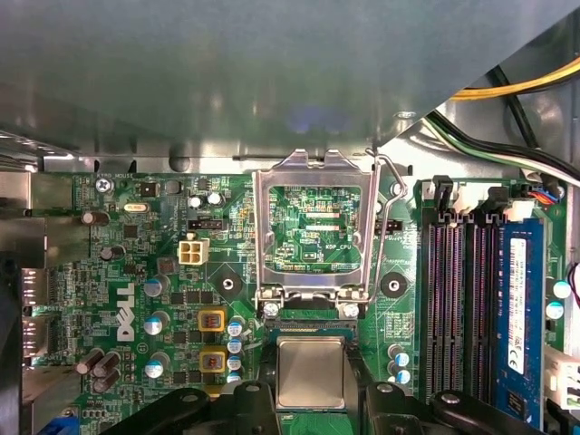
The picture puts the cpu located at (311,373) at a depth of 154 millimetres.
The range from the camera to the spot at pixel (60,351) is 161 millimetres.
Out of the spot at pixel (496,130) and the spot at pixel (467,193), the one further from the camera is the spot at pixel (496,130).
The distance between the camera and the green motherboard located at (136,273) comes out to 161 millimetres.
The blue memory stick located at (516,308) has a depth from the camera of 144 millimetres.
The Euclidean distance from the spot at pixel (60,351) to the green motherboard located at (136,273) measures 50 millimetres.
